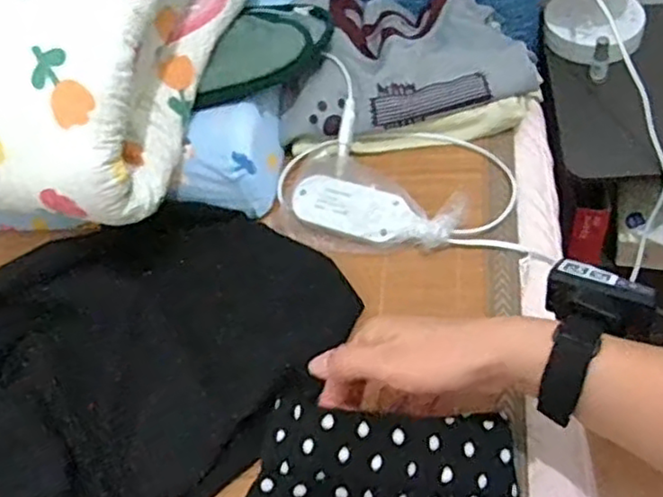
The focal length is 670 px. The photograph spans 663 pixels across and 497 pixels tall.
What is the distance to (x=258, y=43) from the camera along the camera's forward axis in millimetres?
624

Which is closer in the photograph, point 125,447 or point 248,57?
point 125,447

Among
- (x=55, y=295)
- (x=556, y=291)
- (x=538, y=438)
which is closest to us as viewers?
(x=556, y=291)

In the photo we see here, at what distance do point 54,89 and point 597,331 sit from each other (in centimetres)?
39.6

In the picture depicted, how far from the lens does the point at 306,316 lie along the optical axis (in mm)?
552

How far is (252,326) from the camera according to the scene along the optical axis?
1.783ft

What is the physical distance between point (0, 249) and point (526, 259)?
1.580 ft

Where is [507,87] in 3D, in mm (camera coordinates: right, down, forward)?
(174, -158, 629)

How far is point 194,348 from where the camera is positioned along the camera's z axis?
1.772ft

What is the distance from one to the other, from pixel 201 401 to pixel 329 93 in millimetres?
307

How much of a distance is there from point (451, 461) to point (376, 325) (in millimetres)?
99

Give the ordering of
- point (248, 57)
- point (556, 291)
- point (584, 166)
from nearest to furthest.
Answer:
point (556, 291) → point (248, 57) → point (584, 166)

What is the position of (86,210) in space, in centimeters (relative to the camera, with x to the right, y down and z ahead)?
(-17.4, -3.0, 52.5)

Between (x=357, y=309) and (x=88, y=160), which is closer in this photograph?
(x=88, y=160)

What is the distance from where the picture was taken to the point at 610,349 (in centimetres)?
38.2

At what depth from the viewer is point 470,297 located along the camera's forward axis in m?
0.55

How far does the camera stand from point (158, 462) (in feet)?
1.73

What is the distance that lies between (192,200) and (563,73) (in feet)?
1.54

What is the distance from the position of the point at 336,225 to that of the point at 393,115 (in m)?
0.13

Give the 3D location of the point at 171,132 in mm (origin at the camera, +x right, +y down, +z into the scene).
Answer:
(-130, -99, 586)

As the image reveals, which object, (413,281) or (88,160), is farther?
(413,281)

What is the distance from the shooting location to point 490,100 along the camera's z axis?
0.63 meters

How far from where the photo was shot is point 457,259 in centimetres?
57.2
